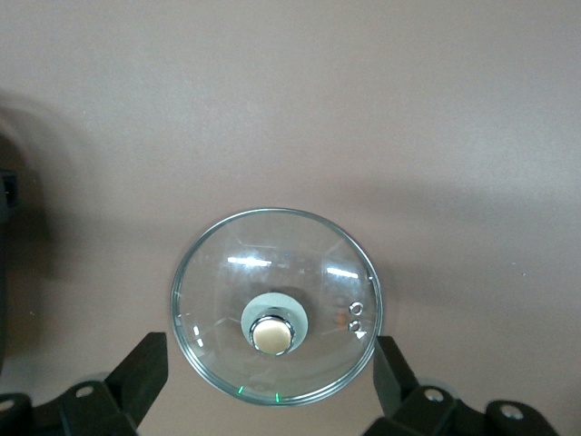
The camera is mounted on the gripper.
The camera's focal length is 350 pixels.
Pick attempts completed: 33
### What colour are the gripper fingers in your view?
The gripper fingers are black.

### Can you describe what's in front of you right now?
A round, clear glass lid with a knob in the middle sits on a plain, pale surface, with black gripper fingers reaching in from the bottom corners.

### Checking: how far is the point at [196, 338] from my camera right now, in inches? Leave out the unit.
16.3

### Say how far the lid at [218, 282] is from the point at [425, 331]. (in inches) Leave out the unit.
9.6

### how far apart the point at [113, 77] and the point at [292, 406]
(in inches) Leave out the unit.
16.6

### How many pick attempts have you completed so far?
I have completed 33 pick attempts.

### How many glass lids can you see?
Just one.

